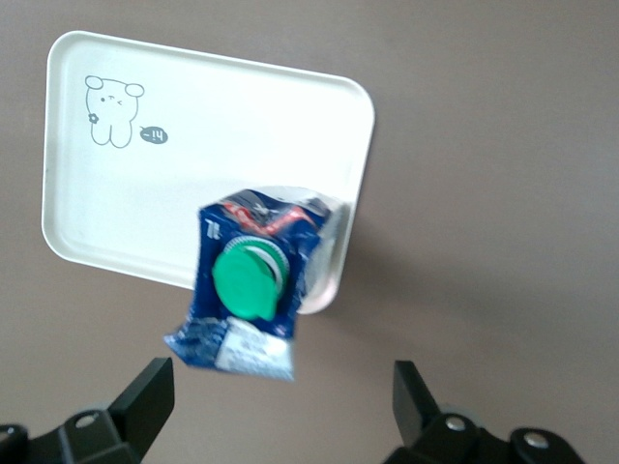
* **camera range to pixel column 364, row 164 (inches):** 13.2
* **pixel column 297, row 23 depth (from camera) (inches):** 12.8
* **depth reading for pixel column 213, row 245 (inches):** 6.7
